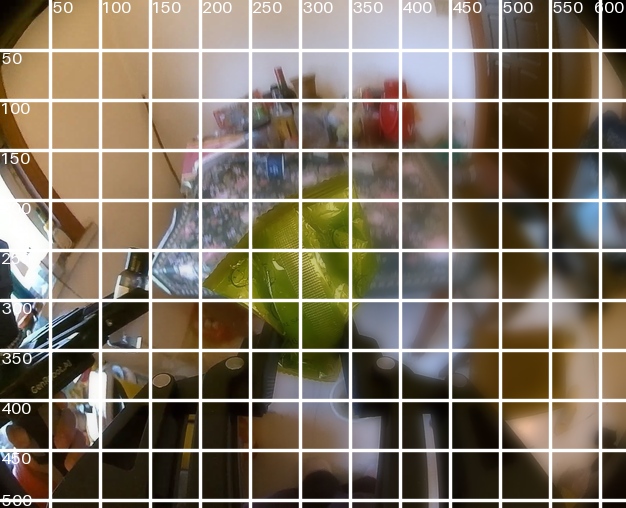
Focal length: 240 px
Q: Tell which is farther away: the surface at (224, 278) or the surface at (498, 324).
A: The surface at (498, 324)
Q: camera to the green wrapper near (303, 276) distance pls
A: Roughly 91 mm
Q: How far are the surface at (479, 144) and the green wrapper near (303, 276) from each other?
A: Roughly 1185 mm
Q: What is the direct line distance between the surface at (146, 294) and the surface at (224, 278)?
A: Roughly 89 mm
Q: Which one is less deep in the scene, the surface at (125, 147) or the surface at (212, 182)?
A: The surface at (212, 182)
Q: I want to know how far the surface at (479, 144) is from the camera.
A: Roughly 793 mm
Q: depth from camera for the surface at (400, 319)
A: Roughly 1005 mm
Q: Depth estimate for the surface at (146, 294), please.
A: Roughly 138 mm
